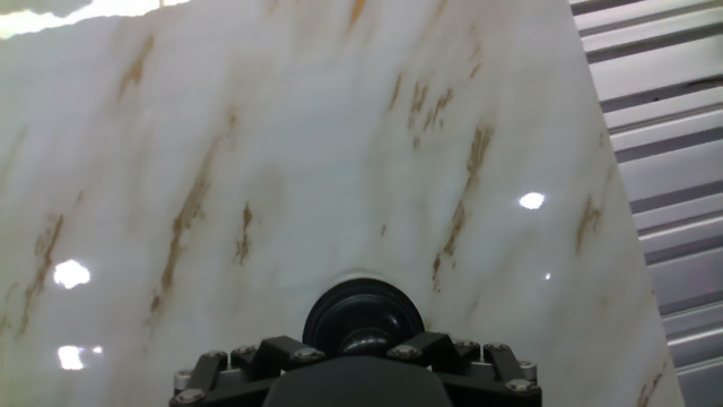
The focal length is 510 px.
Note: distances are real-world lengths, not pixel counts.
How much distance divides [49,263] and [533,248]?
0.353 meters

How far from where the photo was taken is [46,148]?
1.234 ft

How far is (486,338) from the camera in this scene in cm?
37.3

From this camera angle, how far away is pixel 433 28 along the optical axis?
1.283ft

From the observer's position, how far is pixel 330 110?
1.259 ft

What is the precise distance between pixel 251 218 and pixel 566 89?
25.7cm

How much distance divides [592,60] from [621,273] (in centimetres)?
16.2

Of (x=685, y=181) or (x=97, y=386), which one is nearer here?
(x=97, y=386)

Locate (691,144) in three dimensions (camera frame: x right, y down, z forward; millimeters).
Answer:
(249, -42, 391)

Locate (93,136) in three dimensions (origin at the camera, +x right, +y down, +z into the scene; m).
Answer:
(-0.200, -0.046, 0.378)

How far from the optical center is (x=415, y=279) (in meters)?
0.376

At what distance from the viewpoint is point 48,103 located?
0.379 m

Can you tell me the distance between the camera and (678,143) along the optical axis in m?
0.391

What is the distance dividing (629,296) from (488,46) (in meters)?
0.214

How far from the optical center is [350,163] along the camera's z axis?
38.1 centimetres

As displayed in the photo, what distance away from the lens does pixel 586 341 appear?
14.75 inches

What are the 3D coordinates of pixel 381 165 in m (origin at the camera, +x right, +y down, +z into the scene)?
(0.012, -0.025, 0.381)

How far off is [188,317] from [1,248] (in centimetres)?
14.4

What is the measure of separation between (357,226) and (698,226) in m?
0.257
